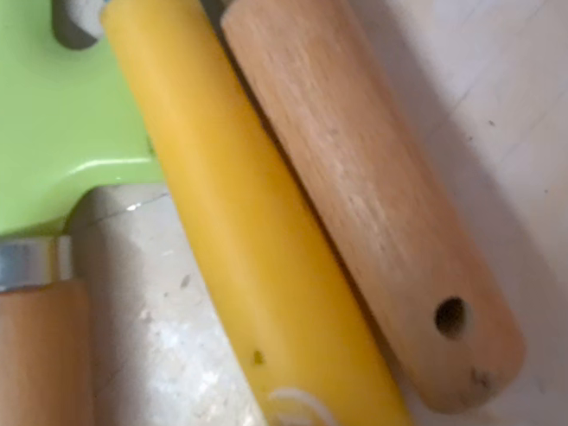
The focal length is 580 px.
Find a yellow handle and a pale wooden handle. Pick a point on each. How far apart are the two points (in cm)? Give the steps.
Yellow handle: pixel (291, 315), depth ≈ 10.1 cm
Pale wooden handle: pixel (412, 258), depth ≈ 10.1 cm
Offset in the image plane ≈ 2.3 cm
Depth offset = 10.1 - 10.1 = 0.0 cm
Distance = √(offset in the image plane² + depth offset²) = √(2.3² + 0.0²) = 2.3 cm
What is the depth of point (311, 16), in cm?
10.1
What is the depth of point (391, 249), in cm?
10.2
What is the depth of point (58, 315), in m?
0.11
